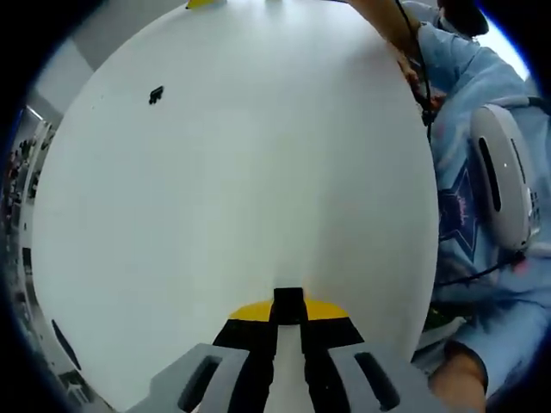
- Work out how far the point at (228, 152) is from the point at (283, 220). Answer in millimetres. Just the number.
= 75
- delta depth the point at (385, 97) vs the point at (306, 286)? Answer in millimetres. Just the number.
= 36
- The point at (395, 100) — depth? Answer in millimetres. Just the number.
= 165
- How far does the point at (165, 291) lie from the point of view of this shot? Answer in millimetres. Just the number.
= 124
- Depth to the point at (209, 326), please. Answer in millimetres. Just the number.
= 120
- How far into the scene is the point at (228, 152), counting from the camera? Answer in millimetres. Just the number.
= 145
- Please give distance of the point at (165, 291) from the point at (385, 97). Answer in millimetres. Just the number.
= 314
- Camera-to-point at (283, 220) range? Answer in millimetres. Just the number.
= 136
